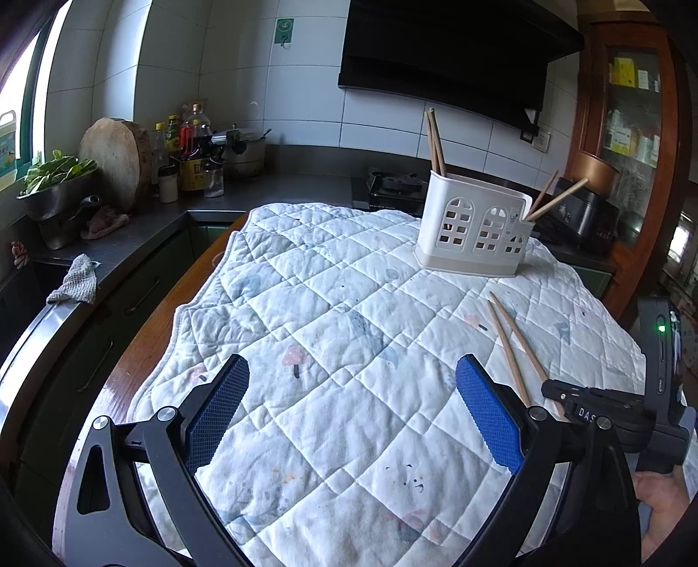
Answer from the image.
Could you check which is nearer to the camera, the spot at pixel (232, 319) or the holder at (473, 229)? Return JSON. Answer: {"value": "spot at pixel (232, 319)"}
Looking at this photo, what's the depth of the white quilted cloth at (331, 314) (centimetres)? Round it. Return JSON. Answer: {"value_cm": 29}
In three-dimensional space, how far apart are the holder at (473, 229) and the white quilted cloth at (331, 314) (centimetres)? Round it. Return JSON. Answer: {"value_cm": 24}
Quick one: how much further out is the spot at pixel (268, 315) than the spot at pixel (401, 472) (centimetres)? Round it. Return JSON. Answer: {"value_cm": 13}
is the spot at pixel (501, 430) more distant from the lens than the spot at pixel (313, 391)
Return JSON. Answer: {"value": false}
